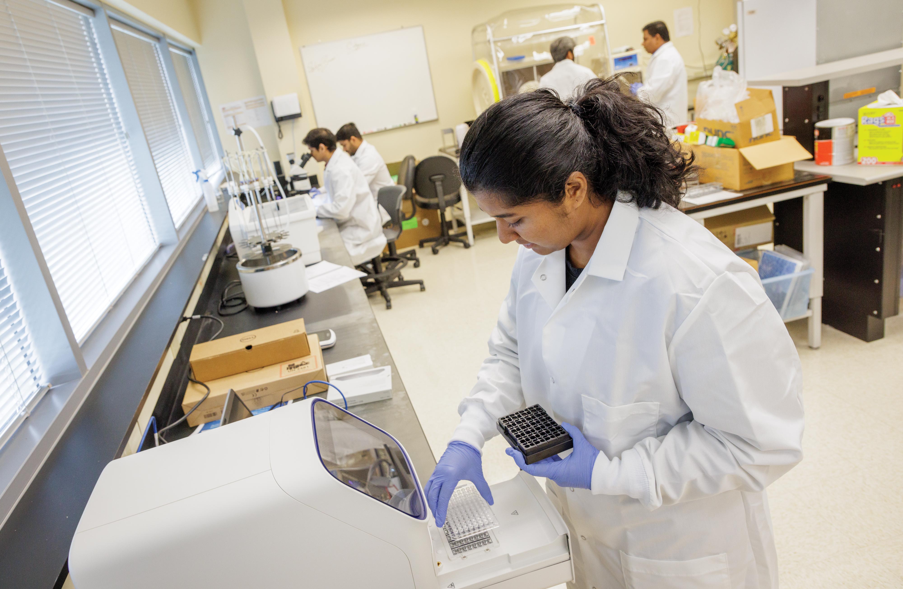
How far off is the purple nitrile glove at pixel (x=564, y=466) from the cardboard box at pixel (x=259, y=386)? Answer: Roughly 0.89 m.
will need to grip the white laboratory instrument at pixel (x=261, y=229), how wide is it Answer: Approximately 0.31 m.
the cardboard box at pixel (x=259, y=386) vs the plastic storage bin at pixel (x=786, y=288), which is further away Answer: The plastic storage bin is further away.
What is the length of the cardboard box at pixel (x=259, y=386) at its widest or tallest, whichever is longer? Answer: It measures roughly 0.39 m.
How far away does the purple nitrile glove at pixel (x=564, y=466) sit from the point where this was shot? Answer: That's 1.35 m.
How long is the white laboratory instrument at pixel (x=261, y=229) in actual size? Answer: Maybe 0.67 m.
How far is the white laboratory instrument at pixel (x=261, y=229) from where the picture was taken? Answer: 2.55 m from the camera.
